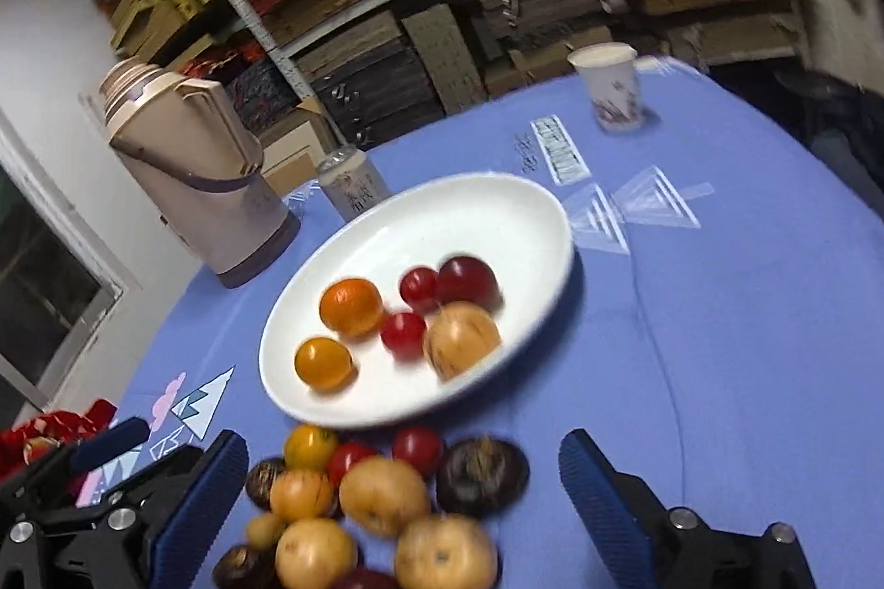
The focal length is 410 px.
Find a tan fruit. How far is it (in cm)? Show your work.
Location: (462, 340)
Endpoints: (428, 356), (490, 316)
Apparent size = √((490 − 428)² + (356 − 316)²) = 74 px
Real size ≈ 4.0 cm
Distance from the camera = focal length × real size ÷ apparent size = 410 × 4.0 ÷ 74 = 22.2 cm
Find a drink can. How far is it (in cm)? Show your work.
Location: (353, 182)
Endpoints: (326, 196), (372, 164)
Apparent size = √((372 − 326)² + (196 − 164)²) = 56 px
Real size ≈ 6.2 cm
Distance from the camera = focal length × real size ÷ apparent size = 410 × 6.2 ÷ 56 = 45.4 cm
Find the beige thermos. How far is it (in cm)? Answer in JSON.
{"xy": [198, 169], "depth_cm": 45.3}
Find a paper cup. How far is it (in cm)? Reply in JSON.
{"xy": [610, 87], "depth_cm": 31.2}
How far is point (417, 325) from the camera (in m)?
0.255
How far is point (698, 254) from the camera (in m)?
0.208
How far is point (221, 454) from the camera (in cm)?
9.7
